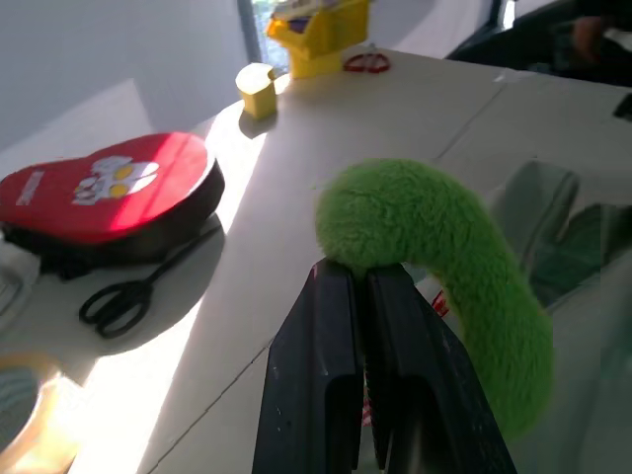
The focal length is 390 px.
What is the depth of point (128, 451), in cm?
27.7
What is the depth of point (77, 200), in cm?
39.1
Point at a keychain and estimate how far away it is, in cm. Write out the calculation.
Pixel: (435, 246)
Opposite edges: (346, 170), (552, 379)
Apparent size = sqrt((552 - 346)^2 + (379 - 170)^2) = 293 px
True size: about 6.5 cm
Distance = focal length * true size / apparent size = 390 * 6.5 / 293 = 8.7 cm
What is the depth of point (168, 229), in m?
0.385
